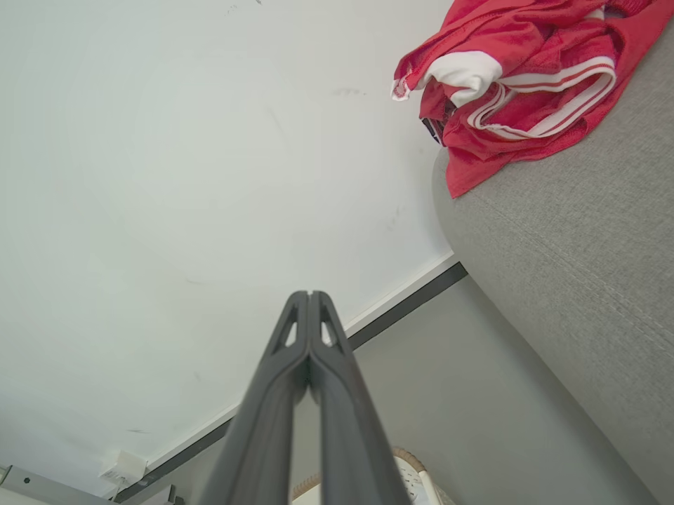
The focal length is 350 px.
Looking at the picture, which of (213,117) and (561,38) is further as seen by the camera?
(213,117)

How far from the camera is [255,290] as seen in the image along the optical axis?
0.669 m

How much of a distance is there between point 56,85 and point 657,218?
0.669 metres

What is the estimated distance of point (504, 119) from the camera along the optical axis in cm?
28.7

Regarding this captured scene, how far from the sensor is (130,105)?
1.588 ft

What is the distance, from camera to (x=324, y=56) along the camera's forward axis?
0.501m

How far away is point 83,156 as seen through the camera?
50.3cm

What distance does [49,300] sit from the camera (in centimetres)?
60.5

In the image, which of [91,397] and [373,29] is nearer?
[373,29]

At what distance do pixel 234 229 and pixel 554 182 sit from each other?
482 mm

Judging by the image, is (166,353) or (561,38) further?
(166,353)

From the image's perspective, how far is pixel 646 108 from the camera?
0.782 ft

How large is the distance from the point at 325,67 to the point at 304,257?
31.5 centimetres

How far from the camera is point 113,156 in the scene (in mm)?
512

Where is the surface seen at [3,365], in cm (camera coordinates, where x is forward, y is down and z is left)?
(65.9, 25.0, 74.4)

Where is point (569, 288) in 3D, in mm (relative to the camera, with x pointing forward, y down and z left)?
(237, 25, -156)

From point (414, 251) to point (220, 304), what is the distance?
40.5 cm

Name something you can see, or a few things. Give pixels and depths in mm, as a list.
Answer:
- clothing (519, 78): 263 mm
- seat (623, 266): 206 mm
